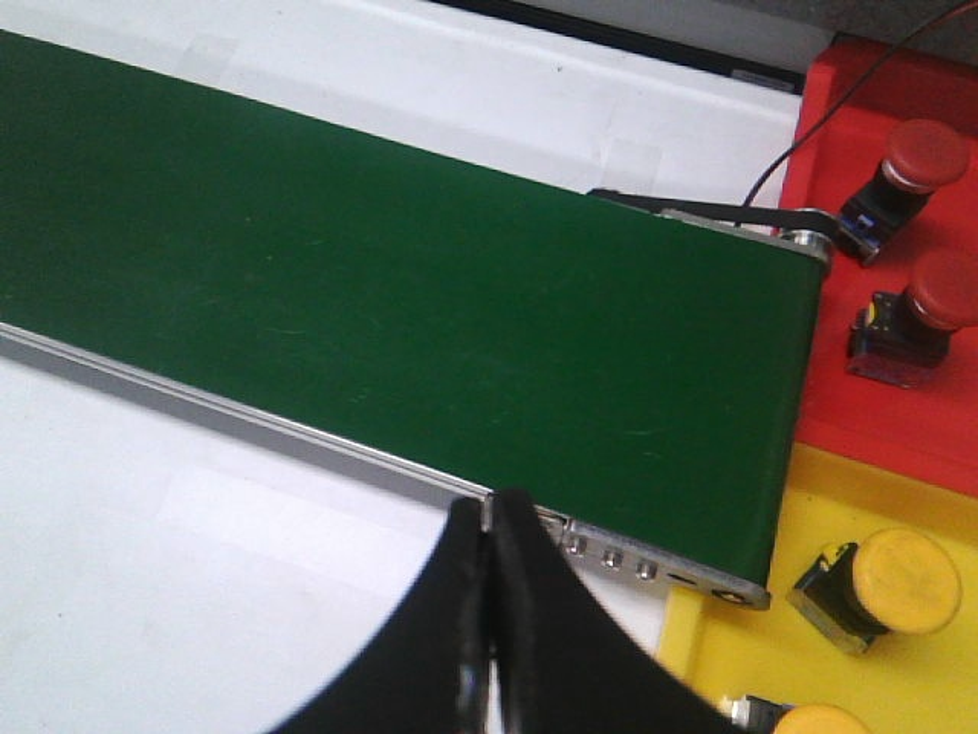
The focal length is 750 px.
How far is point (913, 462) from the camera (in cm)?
33.8
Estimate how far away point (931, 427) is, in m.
0.375
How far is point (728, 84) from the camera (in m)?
0.469
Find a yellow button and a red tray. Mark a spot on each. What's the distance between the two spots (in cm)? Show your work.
Yellow button: pixel (905, 577), depth ≈ 27.9 cm
Red tray: pixel (919, 431), depth ≈ 37.4 cm
Difference in the image plane ≈ 7.3 cm
Depth difference = 37.4 - 27.9 = 9.5 cm
Total distance = sqrt(difference in the image plane^2 + depth difference^2) = sqrt(7.3^2 + 9.5^2) = 12.0 cm
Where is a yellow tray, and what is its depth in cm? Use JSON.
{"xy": [914, 684], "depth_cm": 33.0}
